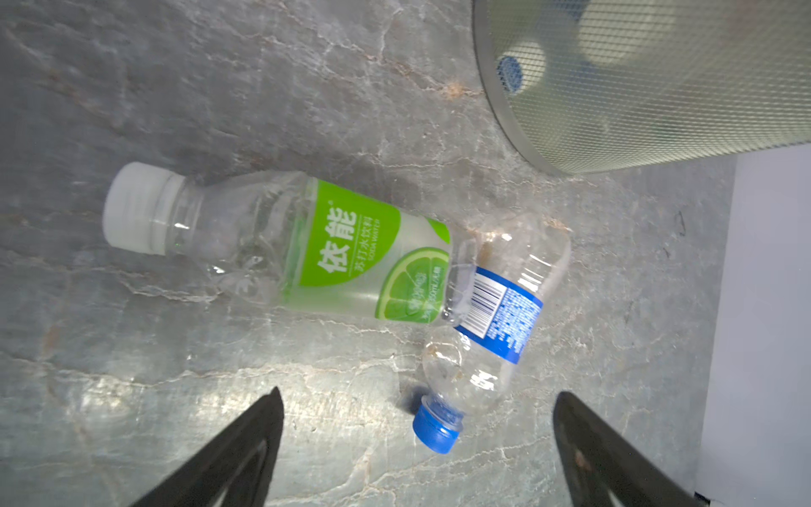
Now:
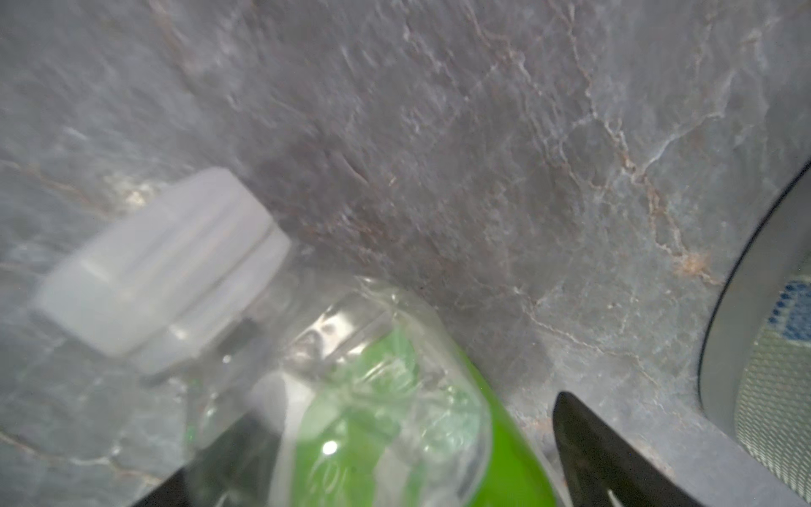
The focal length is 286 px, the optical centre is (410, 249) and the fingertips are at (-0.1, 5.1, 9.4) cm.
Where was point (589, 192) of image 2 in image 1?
[359, 81]
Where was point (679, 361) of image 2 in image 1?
[497, 148]
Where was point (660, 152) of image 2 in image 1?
[383, 43]
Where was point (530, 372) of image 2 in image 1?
[407, 198]
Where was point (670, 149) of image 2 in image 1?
[387, 38]
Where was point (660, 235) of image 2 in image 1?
[420, 84]
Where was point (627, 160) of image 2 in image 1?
[368, 55]
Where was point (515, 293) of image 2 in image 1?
[361, 155]
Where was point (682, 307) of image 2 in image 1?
[470, 116]
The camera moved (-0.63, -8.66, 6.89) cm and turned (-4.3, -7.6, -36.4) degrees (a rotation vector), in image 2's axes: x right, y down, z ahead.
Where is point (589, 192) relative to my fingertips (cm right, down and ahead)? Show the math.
Match in image 1: (359, 81)
Lens distortion: small, but non-square pixels can throw off triangulation
Depth ≈ 10.6 cm
Right of the camera = (x - centre x) * depth / focal length = (589 - 410) * 10.6 / 286 = 6.6 cm
Down from the camera = (y - centre y) * depth / focal length = (192 - 249) * 10.6 / 286 = -2.1 cm
From the fingertips = (right, down, depth) - fingertips = (6.6, -2.1, 10.6) - (-0.1, 5.1, 9.4) = (6.7, -7.2, 1.2) cm
Would closing now pinch that exact spot? no
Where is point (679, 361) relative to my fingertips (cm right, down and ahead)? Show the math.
Match in image 1: (497, 148)
Lens distortion: small, but non-square pixels can throw off triangulation
Depth ≈ 15.9 cm
Right of the camera ≈ 14.9 cm
Down from the camera ≈ 5.8 cm
From the fingertips = (right, down, depth) - fingertips = (14.9, 5.8, 15.9) - (-0.1, 5.1, 9.4) = (15.0, 0.7, 6.5) cm
Would closing now pinch that exact spot? no
